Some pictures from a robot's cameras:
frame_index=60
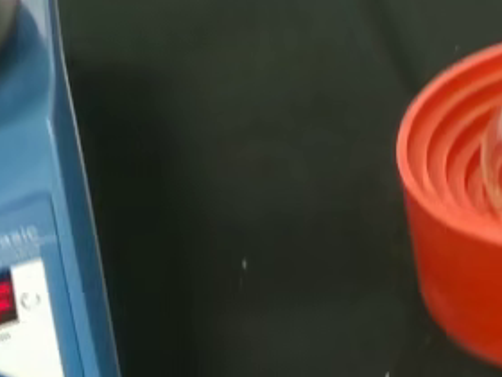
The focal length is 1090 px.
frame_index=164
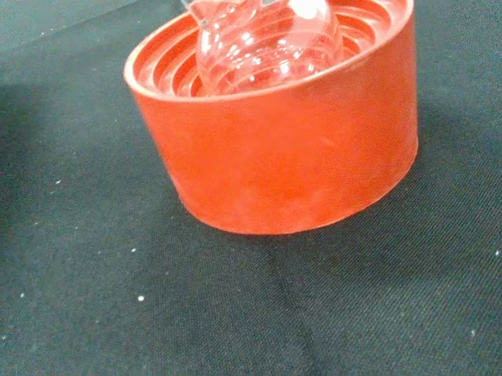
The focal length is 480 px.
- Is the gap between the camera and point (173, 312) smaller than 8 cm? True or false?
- False
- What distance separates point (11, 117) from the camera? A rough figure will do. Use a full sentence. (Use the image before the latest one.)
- Point (11, 117) has a depth from the camera of 33 cm.
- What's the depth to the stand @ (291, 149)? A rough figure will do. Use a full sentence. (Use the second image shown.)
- From the lens, the stand @ (291, 149) is about 13 cm away.
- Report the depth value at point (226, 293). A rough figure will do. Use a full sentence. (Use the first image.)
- Point (226, 293) lies at roughly 34 cm from the camera.
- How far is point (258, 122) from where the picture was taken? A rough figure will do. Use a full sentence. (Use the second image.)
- From where the picture was taken, point (258, 122) is about 13 cm away.
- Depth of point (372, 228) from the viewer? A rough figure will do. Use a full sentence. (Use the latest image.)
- The z-distance from the camera to point (372, 228) is 14 cm.
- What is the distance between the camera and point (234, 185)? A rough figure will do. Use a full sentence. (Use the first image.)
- Point (234, 185) sits 38 cm from the camera.
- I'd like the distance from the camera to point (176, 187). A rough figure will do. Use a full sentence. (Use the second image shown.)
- The camera depth at point (176, 187) is 17 cm.
